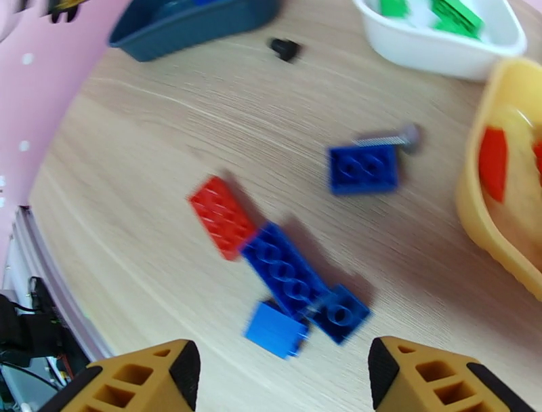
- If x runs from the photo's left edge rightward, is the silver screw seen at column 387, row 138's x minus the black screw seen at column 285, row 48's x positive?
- yes
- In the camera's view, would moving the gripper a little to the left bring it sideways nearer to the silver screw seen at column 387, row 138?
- no
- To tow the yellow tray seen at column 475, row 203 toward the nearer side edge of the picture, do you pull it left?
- no
